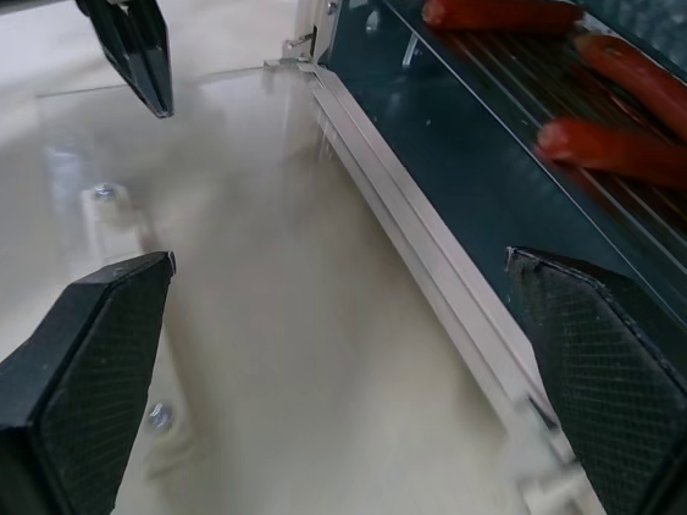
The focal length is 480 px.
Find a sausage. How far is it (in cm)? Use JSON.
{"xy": [682, 110], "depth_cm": 22.5}
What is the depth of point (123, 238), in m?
0.227
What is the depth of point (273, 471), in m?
0.187
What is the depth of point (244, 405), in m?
0.201
